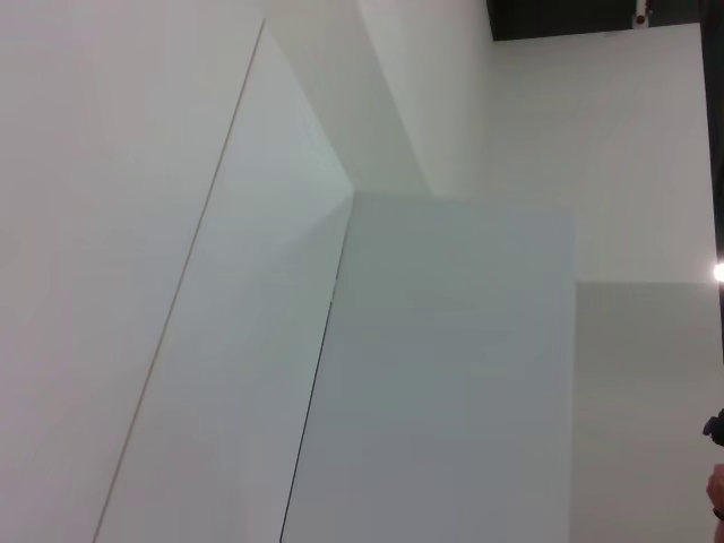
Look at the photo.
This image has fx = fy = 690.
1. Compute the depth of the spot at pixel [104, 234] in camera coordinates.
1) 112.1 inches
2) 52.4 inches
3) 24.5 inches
3) 24.5 inches
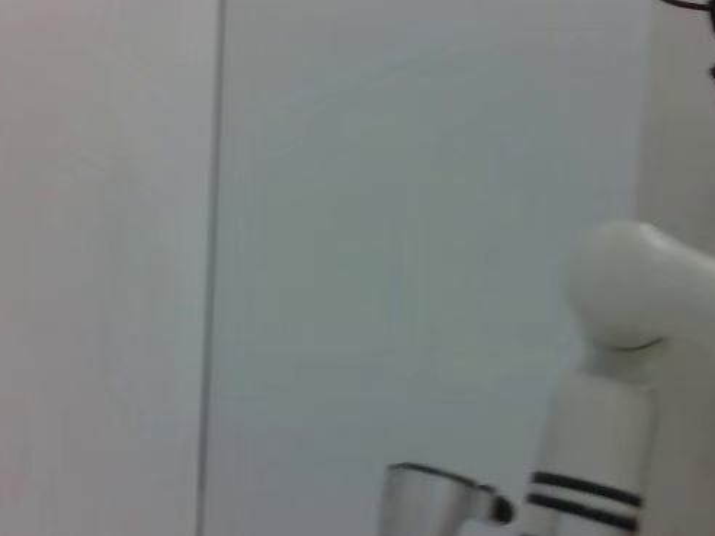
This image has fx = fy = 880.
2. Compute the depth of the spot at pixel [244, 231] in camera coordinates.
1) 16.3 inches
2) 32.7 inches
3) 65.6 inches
2) 32.7 inches
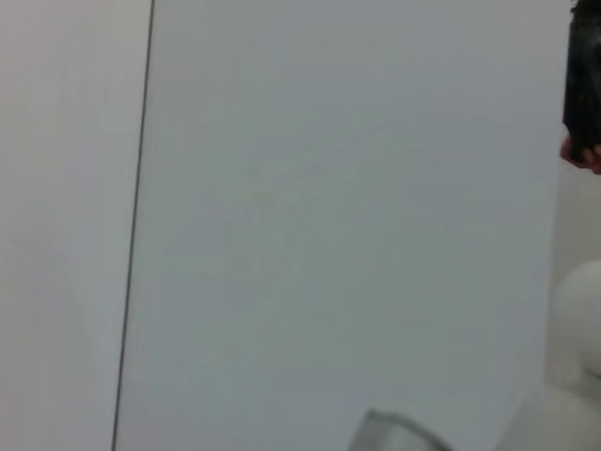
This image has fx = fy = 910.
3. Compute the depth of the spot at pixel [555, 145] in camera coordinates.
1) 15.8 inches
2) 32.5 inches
2) 32.5 inches
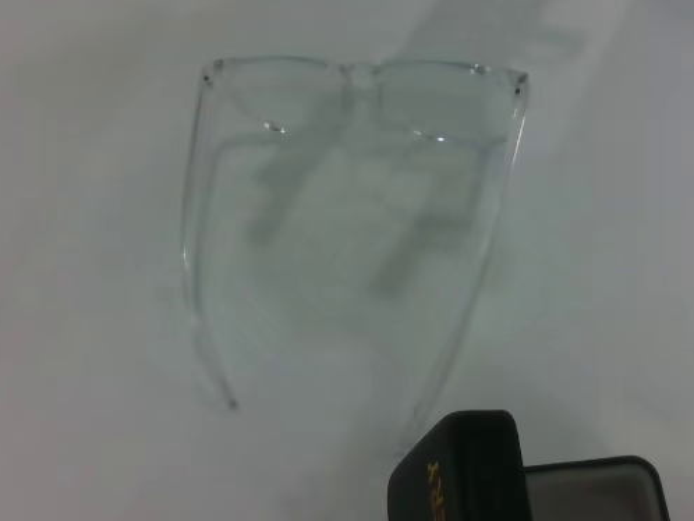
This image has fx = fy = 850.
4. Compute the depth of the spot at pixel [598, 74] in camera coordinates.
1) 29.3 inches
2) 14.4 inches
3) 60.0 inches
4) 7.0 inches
2) 14.4 inches
